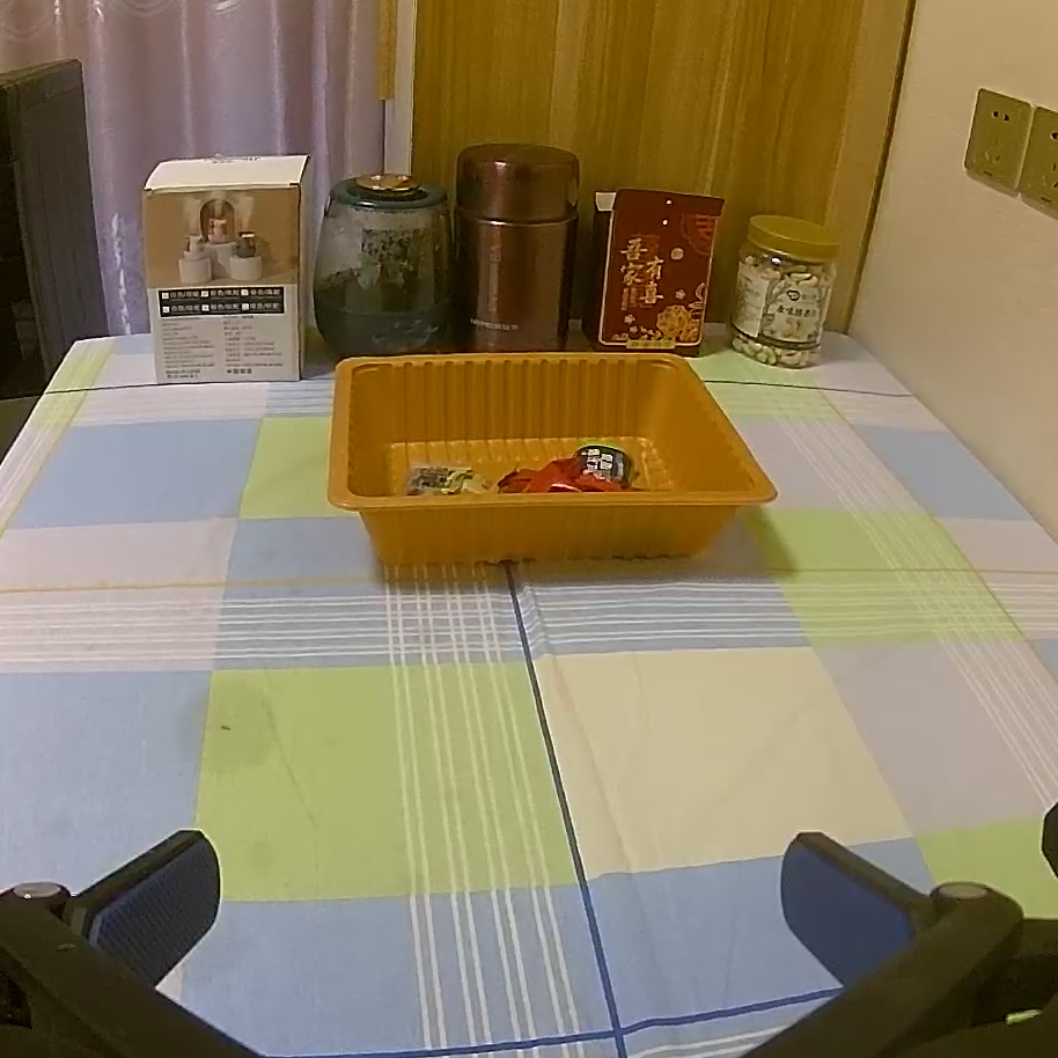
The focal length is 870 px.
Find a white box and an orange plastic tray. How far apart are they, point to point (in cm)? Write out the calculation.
White box: at (225, 286), depth ≈ 65.8 cm
Orange plastic tray: at (489, 417), depth ≈ 65.5 cm
Difference in the image plane ≈ 25.4 cm
Depth difference = 65.8 − 65.5 = 0.3 cm
Distance = √(difference in the image plane² + depth difference²) = √(25.4² + 0.3²) = 25.4 cm
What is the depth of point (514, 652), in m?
0.491
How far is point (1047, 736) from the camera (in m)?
0.453
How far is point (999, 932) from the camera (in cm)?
7.8
